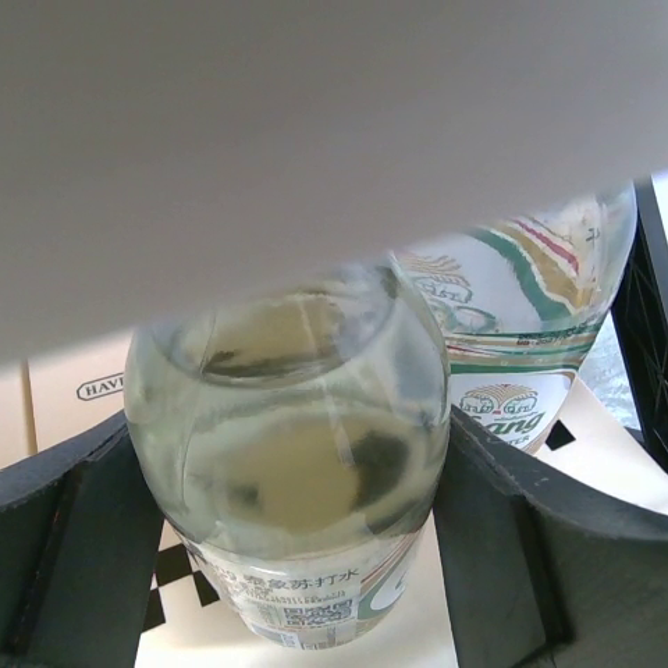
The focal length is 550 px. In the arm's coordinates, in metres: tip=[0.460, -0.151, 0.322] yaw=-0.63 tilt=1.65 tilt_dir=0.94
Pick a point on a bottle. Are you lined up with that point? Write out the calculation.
Bottle: pixel (290, 411)
Going straight down, the gripper lands at: (309, 521)
Error right in the image ~ 0.000 m
Error up in the image ~ -0.037 m (measured parallel to the ground, though from here the point appears above the landing spot)
Image right, in the arm's axes = (cos(yaw), sin(yaw)) = (cos(-0.63), sin(-0.63)) = (0.808, -0.589)
Image up, in the arm's axes = (-sin(yaw), cos(yaw)) = (0.589, 0.808)
Move = error right * image right + error up * image up = 0.000 * (0.808, -0.589) + (-0.037) * (0.589, 0.808) = (-0.022, -0.030) m
Target = tip + move = (0.460, -0.151) + (-0.022, -0.030) = (0.438, -0.181) m
Distance to move = sqrt((-0.022)**2 + (-0.030)**2) = 0.037 m
Lined up (within 0.02 m)? 0.037 >= 0.02, so no
